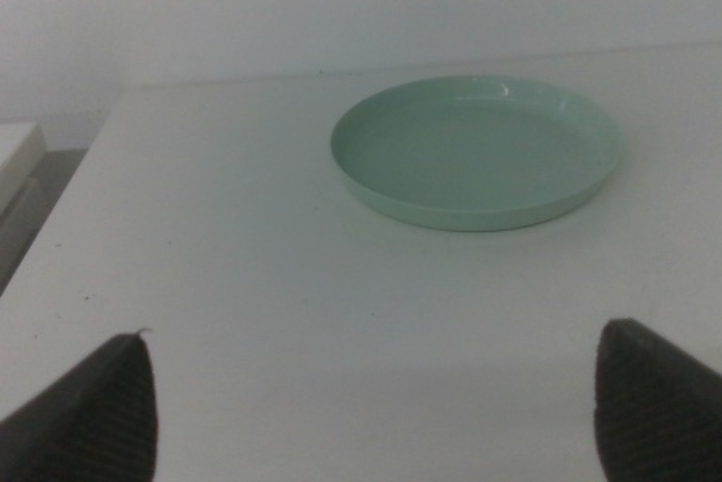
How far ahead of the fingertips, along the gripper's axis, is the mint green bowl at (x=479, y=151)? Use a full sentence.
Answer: The axial distance from the jaws to the mint green bowl at (x=479, y=151) is 14.1in.
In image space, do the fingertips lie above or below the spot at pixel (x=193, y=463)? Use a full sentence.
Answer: The fingertips appear above the spot at pixel (x=193, y=463) in the photo.
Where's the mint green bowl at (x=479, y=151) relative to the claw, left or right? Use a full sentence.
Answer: In this image, the mint green bowl at (x=479, y=151) sits on the gripper's right.
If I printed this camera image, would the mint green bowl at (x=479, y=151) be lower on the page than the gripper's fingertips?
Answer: No.
